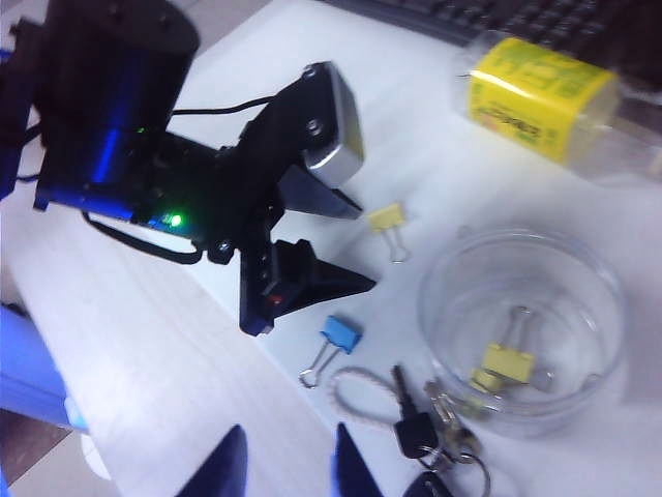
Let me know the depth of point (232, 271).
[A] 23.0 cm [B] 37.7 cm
B
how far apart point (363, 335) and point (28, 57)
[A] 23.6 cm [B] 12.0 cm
A
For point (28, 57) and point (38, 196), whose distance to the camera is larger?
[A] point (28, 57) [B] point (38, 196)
B
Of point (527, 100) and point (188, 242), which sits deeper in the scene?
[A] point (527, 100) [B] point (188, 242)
B
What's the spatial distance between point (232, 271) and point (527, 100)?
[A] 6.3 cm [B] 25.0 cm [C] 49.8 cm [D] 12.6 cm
B
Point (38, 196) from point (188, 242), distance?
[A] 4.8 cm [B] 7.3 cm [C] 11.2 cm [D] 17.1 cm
D
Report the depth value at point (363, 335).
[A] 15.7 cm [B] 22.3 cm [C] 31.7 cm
C
